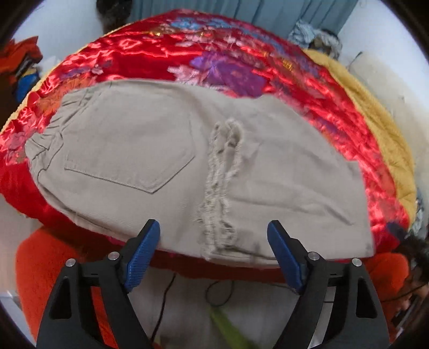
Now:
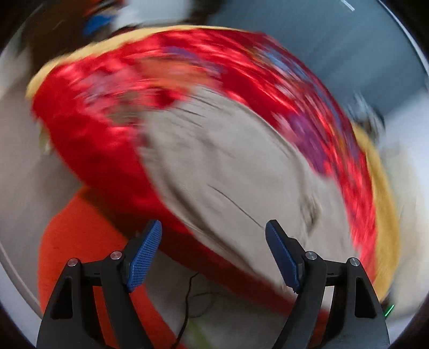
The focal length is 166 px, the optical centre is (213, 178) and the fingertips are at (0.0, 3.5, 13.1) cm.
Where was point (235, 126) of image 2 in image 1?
[98, 104]
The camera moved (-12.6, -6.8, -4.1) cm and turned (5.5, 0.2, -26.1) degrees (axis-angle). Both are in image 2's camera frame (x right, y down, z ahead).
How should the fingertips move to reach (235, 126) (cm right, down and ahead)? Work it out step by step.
Match in image 1: (98, 104)
Lens distortion: too large to triangulate
Depth: about 22.2 cm
Right of the camera: about 3.0 cm
Down from the camera: about -7.3 cm
From the fingertips = (right, down, depth) - fingertips = (3.0, -7.3, 22.2) - (0.0, 3.5, 13.1) = (3.0, -10.8, 9.1) cm
Is that point where the fingertips would close? no
